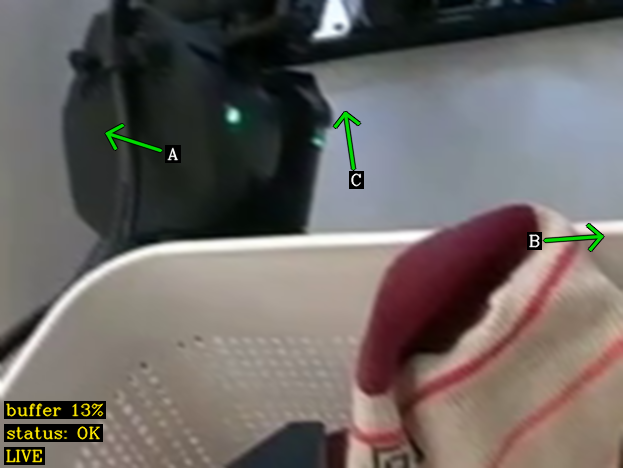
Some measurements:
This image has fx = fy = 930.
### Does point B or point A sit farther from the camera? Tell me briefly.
Point A is the farther one.

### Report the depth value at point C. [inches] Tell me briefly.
That's 26.8 in.

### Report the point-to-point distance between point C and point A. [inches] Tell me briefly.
Estimated: 14.9 in.

